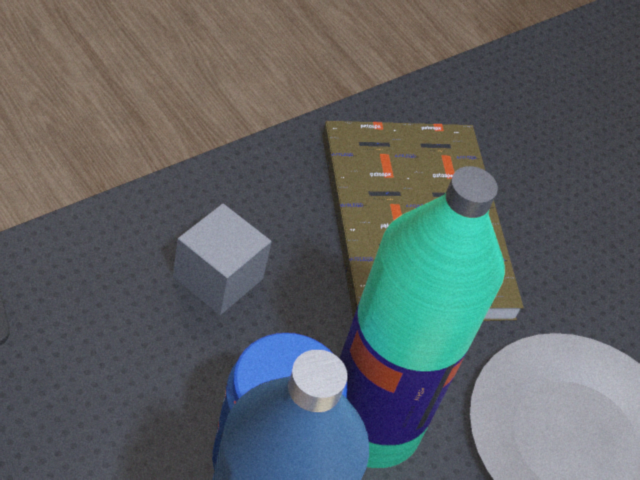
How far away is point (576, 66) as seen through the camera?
129.1 cm

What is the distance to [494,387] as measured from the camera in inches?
38.79

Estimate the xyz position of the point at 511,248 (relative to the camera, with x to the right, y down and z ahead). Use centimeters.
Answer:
(18.7, 0.8, 110.5)

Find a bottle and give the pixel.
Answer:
[421, 313]

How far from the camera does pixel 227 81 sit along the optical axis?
2245 millimetres

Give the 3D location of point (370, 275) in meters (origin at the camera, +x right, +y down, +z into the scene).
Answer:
(0.036, 0.025, 0.801)

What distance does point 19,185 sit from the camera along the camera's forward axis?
6.547 ft

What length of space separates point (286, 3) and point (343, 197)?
56.06 inches

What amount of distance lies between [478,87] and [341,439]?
0.683 meters

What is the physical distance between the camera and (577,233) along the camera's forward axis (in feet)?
3.715

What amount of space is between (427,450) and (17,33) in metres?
1.560

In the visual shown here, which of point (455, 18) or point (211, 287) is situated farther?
point (455, 18)

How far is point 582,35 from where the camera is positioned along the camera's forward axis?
1327 millimetres

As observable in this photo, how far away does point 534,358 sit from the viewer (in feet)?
3.324

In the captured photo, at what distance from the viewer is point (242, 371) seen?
81.4 centimetres

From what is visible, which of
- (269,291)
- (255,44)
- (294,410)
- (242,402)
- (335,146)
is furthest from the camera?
(255,44)

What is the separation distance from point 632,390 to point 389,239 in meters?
0.362

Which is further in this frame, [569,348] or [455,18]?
[455,18]
